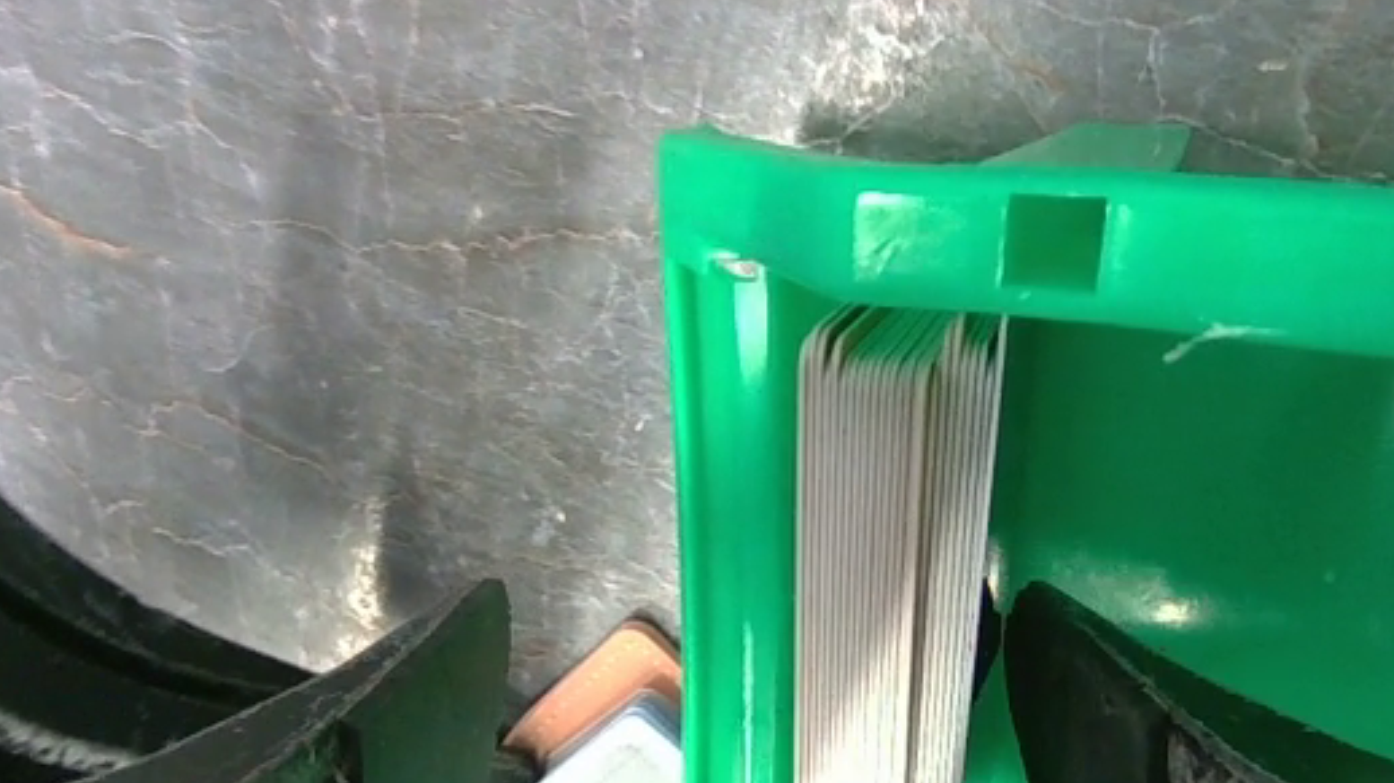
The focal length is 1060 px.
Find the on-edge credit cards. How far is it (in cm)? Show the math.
Position in the image: (894, 644)
Endpoints: (794, 662), (974, 676)
Span in the image = √((974 − 794)² + (676 − 662)²) = 181 px
Actual span ≈ 2.0 cm
Distance = focal length × actual span ÷ span in the image = 1060 × 2.0 ÷ 181 = 11.7 cm
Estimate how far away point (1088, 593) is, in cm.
16.5
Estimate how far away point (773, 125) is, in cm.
16.1
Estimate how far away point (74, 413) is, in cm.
24.7
